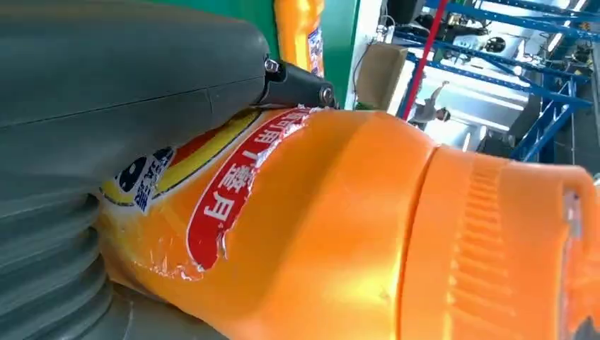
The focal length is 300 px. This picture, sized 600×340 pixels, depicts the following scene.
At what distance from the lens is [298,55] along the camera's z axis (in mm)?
455
